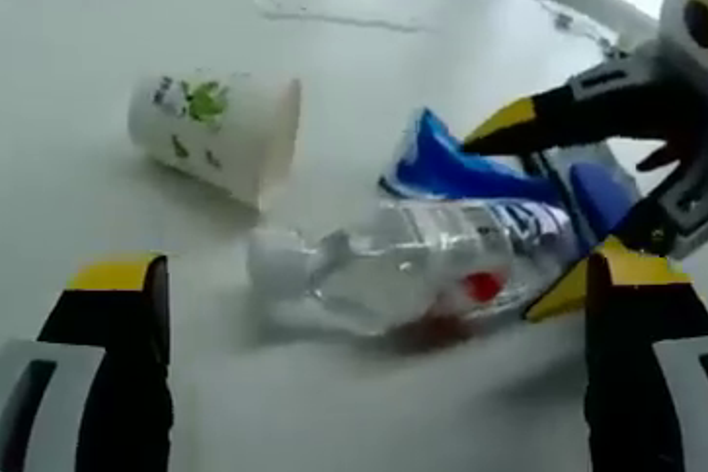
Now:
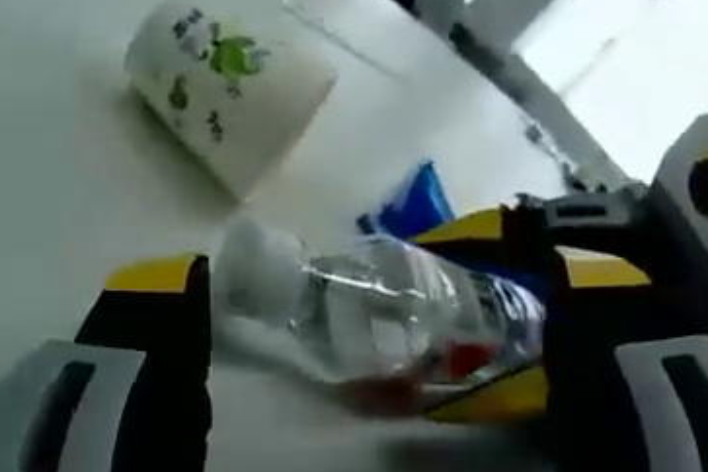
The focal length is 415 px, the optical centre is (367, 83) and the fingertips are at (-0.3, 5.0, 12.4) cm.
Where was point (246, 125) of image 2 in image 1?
[234, 152]
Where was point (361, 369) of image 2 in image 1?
[389, 319]
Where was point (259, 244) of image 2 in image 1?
[262, 244]
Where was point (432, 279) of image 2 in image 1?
[424, 227]
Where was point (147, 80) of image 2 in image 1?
[152, 146]
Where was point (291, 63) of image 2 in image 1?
[250, 90]
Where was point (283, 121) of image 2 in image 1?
[259, 139]
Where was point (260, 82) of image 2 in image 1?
[230, 115]
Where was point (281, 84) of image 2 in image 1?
[247, 110]
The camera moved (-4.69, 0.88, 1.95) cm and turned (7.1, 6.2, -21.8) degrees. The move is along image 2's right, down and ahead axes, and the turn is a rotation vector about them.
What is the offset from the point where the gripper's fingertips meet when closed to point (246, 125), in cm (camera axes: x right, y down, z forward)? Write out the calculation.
Match in image 1: (234, 152)
Lens distortion: small
Without the rotation = (234, 152) rotated by (-7.1, -6.2, 21.8) degrees = (152, 142)
Parallax in x = 152 - 246 = -94 px
Pixels from centre = 152 - 367 = -215 px
Depth = (focal length × move right - pixels from centre × move ahead) / parallax = (415 × (-4.69) - (-215) × 1.95) / (-94) = (-1946.35 - (-419.25)) / (-94) = -1527.1 / (-94) = 16.2 cm
Right of the camera ≈ -4.9 cm
Down from the camera ≈ 1.7 cm
From the fingertips = (right, down, depth) - fingertips = (-4.9, 1.7, 16.2) - (-0.3, 5.0, 12.4) = (-4.6, -3.3, 3.8) cm
Between the fingers? no
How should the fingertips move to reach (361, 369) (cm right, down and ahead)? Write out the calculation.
Match in image 1: (389, 319)
Lens distortion: too large to triangulate
Depth ≈ 13.0 cm
Right of the camera ≈ -0.2 cm
Down from the camera ≈ 10.8 cm
From the fingertips = (right, down, depth) - fingertips = (-0.2, 10.8, 13.0) - (-0.3, 5.0, 12.4) = (0.1, 5.8, 0.6) cm
Between the fingers? no
